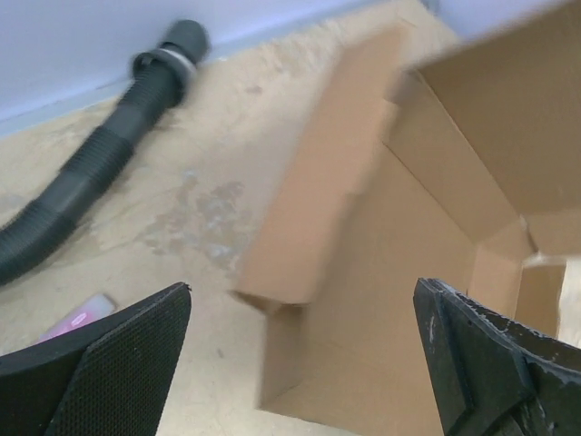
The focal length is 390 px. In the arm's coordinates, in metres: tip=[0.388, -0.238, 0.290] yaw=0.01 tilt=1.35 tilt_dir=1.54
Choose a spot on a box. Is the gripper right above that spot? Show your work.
Box: at (538, 156)
Where the gripper would land: (299, 304)
Offset right in the picture ≈ 0.218 m
Offset up in the picture ≈ 0.170 m
Picture right, in the arm's axes = (cos(yaw), sin(yaw)) = (cos(0.01), sin(0.01)) = (1.000, 0.010)
Picture up, in the arm's axes = (-sin(yaw), cos(yaw)) = (-0.010, 1.000)
Move = offset right × picture right + offset up × picture up = 0.218 × (1.000, 0.010) + 0.170 × (-0.010, 1.000) = (0.216, 0.172) m
Target = tip + move = (0.388, -0.238) + (0.216, 0.172) = (0.604, -0.066) m
Distance to move = √(0.216² + 0.172²) = 0.276 m
Lined up (within 0.02 m)? 0.276 ≥ 0.02, so no
